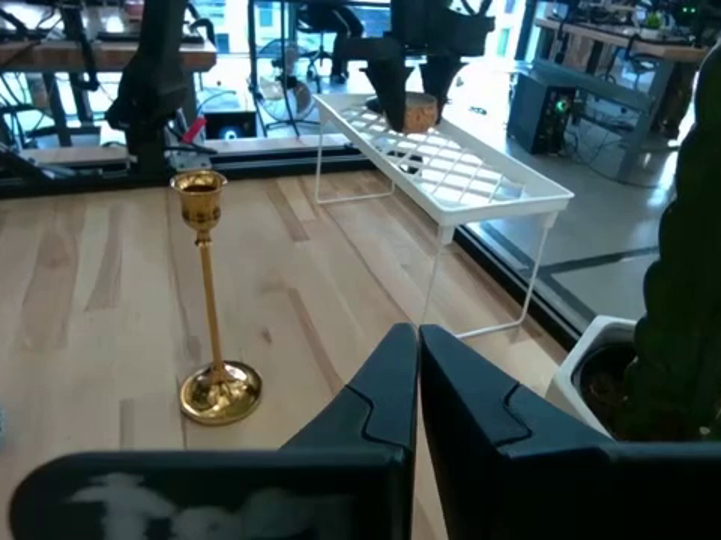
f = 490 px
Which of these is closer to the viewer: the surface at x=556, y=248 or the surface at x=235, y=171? surface at x=235, y=171
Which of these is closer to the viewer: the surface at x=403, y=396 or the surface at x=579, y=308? surface at x=403, y=396
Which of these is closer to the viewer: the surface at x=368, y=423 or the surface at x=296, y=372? surface at x=368, y=423
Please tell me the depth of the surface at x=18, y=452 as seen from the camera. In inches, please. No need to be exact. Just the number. 14
